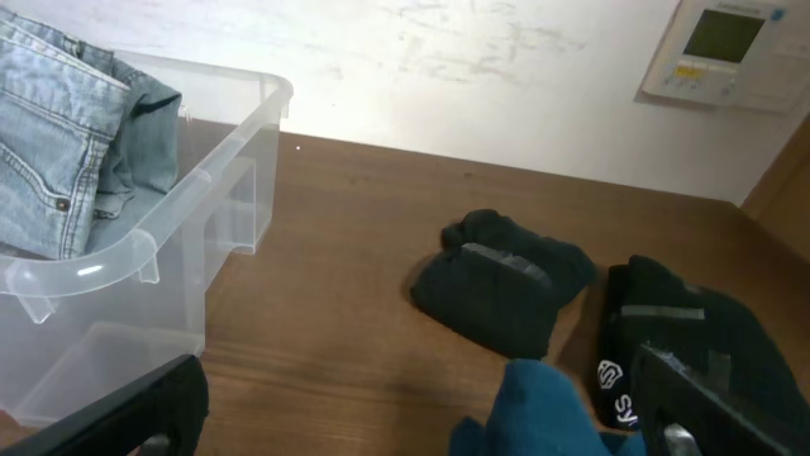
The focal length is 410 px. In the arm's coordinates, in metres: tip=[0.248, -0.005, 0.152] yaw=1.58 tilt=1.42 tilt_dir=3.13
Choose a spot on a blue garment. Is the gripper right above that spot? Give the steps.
Blue garment: at (538, 423)
Spot straight below the gripper: below the picture
Error right in the picture: about 0.061 m
Error up in the picture: about 0.029 m
Picture right, in the arm's axes = (cos(yaw), sin(yaw)) = (cos(1.58), sin(1.58)) = (-0.009, 1.000)
Picture up, in the arm's axes = (-sin(yaw), cos(yaw)) = (-1.000, -0.009)
Move = error right * picture right + error up * picture up = 0.061 * (-0.009, 1.000) + 0.029 * (-1.000, -0.009) = (-0.030, 0.061) m
New position = tip + move = (0.248, -0.005) + (-0.030, 0.061) = (0.218, 0.056) m
Distance to move = sqrt((-0.030)^2 + 0.061^2) = 0.068 m
Lined up (within 0.02 m)? 0.068 >= 0.02, so no
